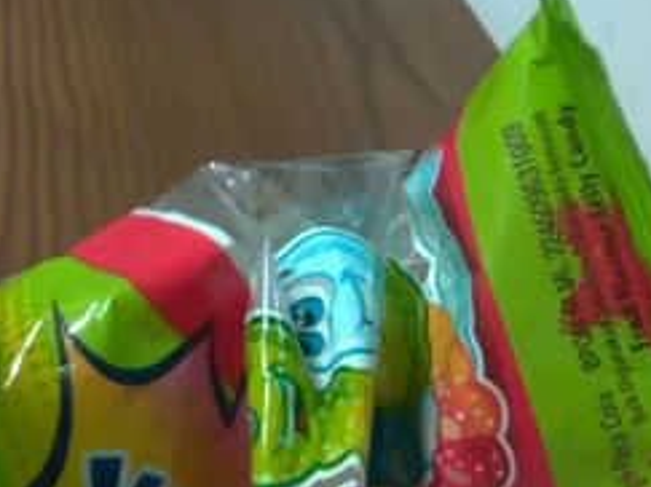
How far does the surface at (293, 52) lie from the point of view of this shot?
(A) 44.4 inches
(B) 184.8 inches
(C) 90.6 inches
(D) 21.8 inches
D
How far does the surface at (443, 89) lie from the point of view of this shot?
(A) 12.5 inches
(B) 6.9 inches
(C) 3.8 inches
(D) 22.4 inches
D
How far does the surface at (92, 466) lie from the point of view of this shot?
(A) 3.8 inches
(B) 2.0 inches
A
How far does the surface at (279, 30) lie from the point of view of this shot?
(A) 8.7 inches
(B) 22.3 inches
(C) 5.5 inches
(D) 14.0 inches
B
